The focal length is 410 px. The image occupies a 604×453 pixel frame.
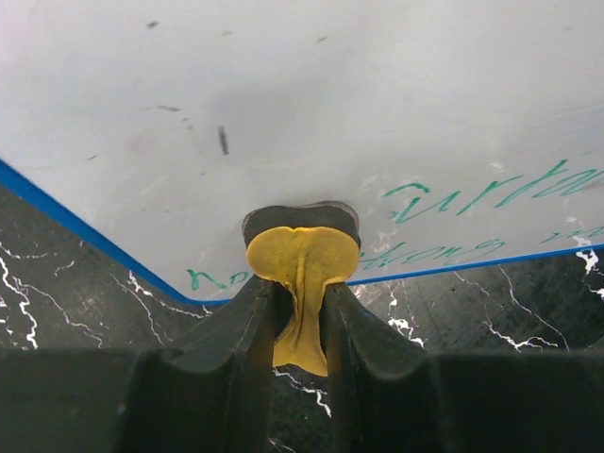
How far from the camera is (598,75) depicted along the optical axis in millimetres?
90

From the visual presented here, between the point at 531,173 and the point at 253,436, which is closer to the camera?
the point at 253,436

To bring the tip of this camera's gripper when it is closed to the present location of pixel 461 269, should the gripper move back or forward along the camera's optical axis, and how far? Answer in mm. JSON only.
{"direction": "forward", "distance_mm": 80}

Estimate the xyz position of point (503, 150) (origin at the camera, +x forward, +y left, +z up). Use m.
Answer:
(0.113, -0.056, 0.021)

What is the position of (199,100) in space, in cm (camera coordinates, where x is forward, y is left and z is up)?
(8.3, 2.1, 2.6)

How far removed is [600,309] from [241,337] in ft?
0.776

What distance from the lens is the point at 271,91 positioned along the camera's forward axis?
8.4cm

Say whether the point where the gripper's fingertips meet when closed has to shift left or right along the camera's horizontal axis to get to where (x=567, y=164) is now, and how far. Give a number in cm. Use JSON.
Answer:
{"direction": "right", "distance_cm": 8.3}

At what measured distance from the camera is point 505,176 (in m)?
0.125

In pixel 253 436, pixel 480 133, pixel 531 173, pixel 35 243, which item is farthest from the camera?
pixel 35 243

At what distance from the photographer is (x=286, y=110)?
8.9 centimetres

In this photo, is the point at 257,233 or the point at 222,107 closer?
the point at 222,107

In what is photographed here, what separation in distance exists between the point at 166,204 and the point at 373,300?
0.145m

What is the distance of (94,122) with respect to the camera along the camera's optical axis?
8.3 cm

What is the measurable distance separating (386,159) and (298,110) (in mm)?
32

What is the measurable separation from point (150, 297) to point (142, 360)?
0.207 metres

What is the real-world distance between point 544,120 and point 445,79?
1.38 inches

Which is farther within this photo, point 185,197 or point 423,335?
point 423,335

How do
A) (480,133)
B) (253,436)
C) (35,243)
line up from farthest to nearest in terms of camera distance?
(35,243) → (480,133) → (253,436)

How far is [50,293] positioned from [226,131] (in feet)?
0.628

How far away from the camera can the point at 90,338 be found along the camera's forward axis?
0.749 feet

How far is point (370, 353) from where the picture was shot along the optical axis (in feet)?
0.245

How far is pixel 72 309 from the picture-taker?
227 mm

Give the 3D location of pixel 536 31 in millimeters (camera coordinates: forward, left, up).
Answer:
(78, -46, 38)

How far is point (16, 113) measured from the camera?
0.254 ft

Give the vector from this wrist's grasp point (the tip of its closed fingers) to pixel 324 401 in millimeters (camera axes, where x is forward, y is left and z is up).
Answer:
(83, -14, -81)

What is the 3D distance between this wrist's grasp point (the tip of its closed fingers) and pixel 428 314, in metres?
0.113
